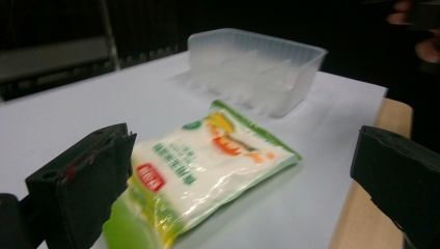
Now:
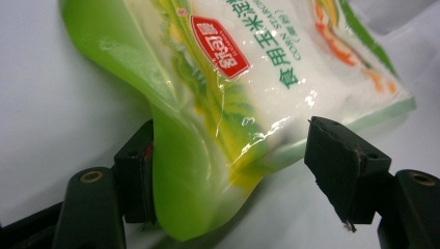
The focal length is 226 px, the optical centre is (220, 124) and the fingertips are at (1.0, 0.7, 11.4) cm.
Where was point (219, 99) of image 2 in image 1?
[152, 205]
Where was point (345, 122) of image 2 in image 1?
[239, 189]
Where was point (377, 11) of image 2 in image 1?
[269, 108]
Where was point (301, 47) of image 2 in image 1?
[197, 159]
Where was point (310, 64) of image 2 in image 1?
[203, 167]
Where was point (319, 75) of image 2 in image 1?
[209, 170]
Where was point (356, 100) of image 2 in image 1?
[241, 174]
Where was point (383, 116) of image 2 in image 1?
[271, 174]
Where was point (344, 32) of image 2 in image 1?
[240, 132]
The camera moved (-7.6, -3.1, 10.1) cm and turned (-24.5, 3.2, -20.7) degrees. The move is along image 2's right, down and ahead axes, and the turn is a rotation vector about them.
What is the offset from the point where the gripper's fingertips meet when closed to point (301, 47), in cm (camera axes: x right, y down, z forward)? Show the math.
Match in image 1: (197, 159)
Lens distortion: small
Corrected for the turn = (197, 159) rotated by (24.5, -3.2, 20.7) degrees = (190, 49)
Parallax in x = 190 − 301 = -111 px
Pixels from centre = 190 − 220 = -30 px
Depth = (focal length × move right − pixels from centre × move ahead) ÷ parallax = (226 × (-7.6) − (-30) × 10.1) ÷ (-111) = (-1717.6 − (-303)) ÷ (-111) = -1414.6 ÷ (-111) = 12.7 cm
Right of the camera = (x − centre x) × depth ÷ focal length = (301 − 220) × 12.7 ÷ 226 = 4.6 cm
Down from the camera = (y − centre y) × depth ÷ focal length = (47 − 124) × 12.7 ÷ 226 = -4.3 cm
Offset = (right, down, depth) − fingertips = (4.6, -4.3, 12.7) − (1.0, 0.7, 11.4) = (3.6, -5.0, 1.3) cm
If I closed now, would that point be between the fingertips? no
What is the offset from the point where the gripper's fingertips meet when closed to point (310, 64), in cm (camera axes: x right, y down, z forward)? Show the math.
Match in image 1: (203, 167)
Lens distortion: small
Corrected for the turn = (203, 167) rotated by (24.5, -3.2, 20.7) degrees = (193, 59)
Parallax in x = 193 − 310 = -117 px
Pixels from centre = 193 − 220 = -27 px
Depth = (focal length × move right − pixels from centre × move ahead) ÷ parallax = (226 × (-7.6) − (-27) × 10.1) ÷ (-117) = (-1717.6 − (-272.7)) ÷ (-117) = -1444.9 ÷ (-117) = 12.3 cm
Right of the camera = (x − centre x) × depth ÷ focal length = (310 − 220) × 12.3 ÷ 226 = 4.9 cm
Down from the camera = (y − centre y) × depth ÷ focal length = (64 − 124) × 12.3 ÷ 226 = -3.3 cm
Offset = (right, down, depth) − fingertips = (4.9, -3.3, 12.3) − (1.0, 0.7, 11.4) = (3.9, -4.0, 0.9) cm
If I closed now, would that point be between the fingertips? no
